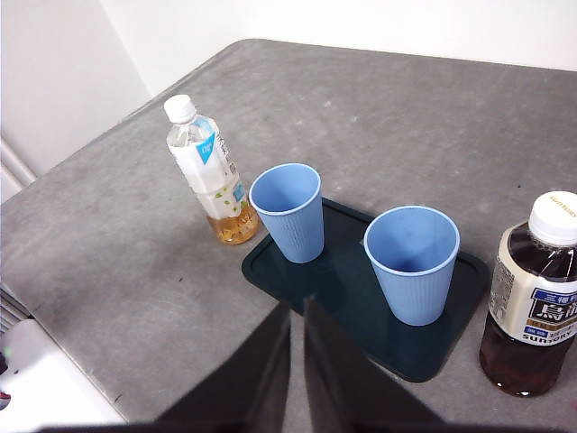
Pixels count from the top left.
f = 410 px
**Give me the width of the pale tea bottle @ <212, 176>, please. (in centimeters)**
The pale tea bottle @ <212, 176>: about 5.7 cm.

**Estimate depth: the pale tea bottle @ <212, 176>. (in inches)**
Maybe 19.1 in.

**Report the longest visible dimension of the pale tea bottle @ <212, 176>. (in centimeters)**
Best guess, 20.9 cm.

